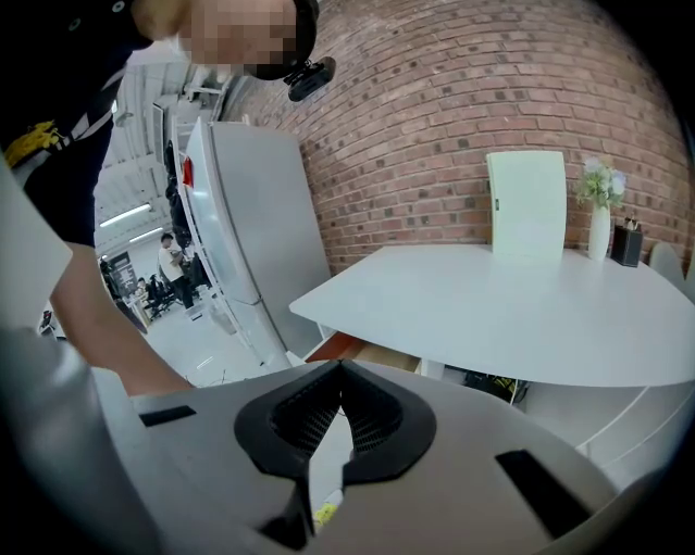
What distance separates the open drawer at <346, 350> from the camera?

55.8 cm

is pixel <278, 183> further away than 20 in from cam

yes

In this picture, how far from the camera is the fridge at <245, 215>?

60.7 cm

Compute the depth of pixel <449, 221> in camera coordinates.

60.1 cm

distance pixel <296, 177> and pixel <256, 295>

65.9 cm

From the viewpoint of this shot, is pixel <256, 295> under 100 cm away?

yes

